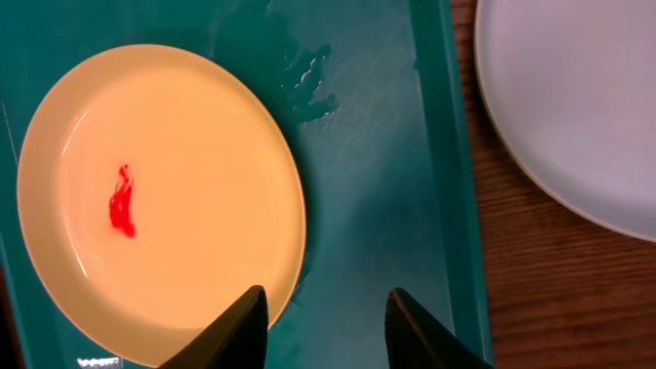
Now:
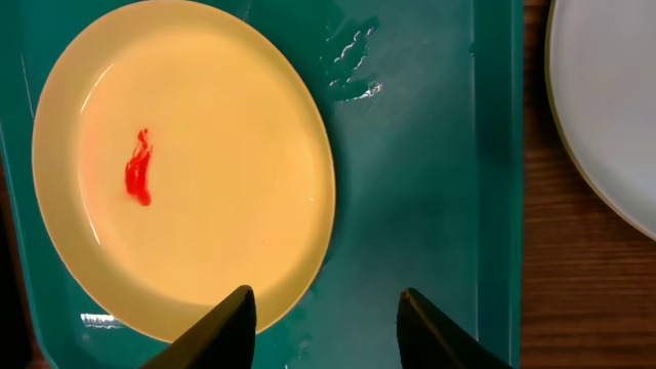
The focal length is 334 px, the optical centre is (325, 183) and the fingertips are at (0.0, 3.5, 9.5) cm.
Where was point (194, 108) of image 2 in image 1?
[169, 140]
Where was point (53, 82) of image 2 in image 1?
[35, 129]
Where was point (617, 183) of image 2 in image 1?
[557, 173]
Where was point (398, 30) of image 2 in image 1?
[350, 55]
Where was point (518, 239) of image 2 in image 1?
[476, 233]
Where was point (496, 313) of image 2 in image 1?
[467, 306]
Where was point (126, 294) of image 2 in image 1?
[118, 326]
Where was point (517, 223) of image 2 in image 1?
[473, 219]
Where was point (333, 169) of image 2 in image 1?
[301, 185]
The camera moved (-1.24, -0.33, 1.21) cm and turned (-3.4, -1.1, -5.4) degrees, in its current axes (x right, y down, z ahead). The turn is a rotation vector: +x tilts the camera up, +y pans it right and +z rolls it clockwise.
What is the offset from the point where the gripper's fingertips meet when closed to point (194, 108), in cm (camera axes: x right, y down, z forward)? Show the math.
Same point in image 1: (169, 140)
Lens distortion: small
Corrected for the turn = (169, 140) rotated by (3.4, 1.1, 5.4) degrees = (181, 106)
Parallax in x = 181 − 194 = -13 px
Pixels from centre = 181 − 325 = -144 px
Depth = (focal length × move right − pixels from centre × move ahead) ÷ parallax = (334 × (-1.24) − (-144) × 1.21) ÷ (-13) = (-414.16 − (-174.24)) ÷ (-13) = -239.92 ÷ (-13) = 18.5 cm
Right of the camera = (x − centre x) × depth ÷ focal length = (194 − 325) × 18.5 ÷ 334 = -7.3 cm
Down from the camera = (y − centre y) × depth ÷ focal length = (108 − 183) × 18.5 ÷ 334 = -4.2 cm
From the fingertips = (right, down, depth) − fingertips = (-7.3, -4.2, 18.5) − (0.0, 3.5, 9.5) = (-7.3, -7.7, 9.0) cm
Would the fingertips close on that exact spot? no
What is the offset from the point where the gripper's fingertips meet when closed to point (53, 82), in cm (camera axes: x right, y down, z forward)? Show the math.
Same point in image 1: (35, 129)
Lens distortion: small
Corrected for the turn = (35, 129) rotated by (3.4, 1.1, 5.4) degrees = (49, 83)
Parallax in x = 49 − 53 = -4 px, too small to triangulate
Depth by eye ≈ 19.1 cm
Right of the camera = (x − centre x) × depth ÷ focal length = (53 − 325) × 19.1 ÷ 334 = -15.6 cm
Down from the camera = (y − centre y) × depth ÷ focal length = (82 − 183) × 19.1 ÷ 334 = -5.8 cm
From the fingertips = (right, down, depth) − fingertips = (-15.6, -5.8, 19.1) − (0.0, 3.5, 9.5) = (-15.6, -9.3, 9.6) cm
Would the fingertips close on that exact spot? no
